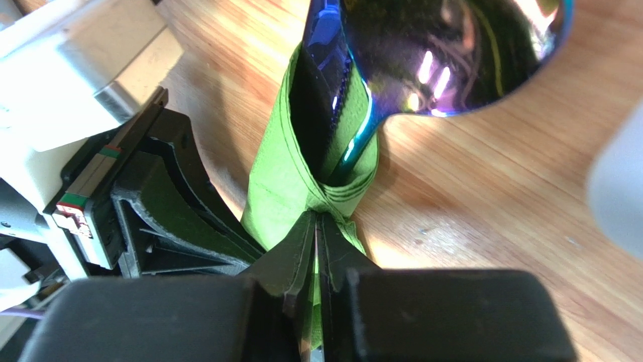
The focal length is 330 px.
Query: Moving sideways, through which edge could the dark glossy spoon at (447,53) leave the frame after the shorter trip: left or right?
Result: right
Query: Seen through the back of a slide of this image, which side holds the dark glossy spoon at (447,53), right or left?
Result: left
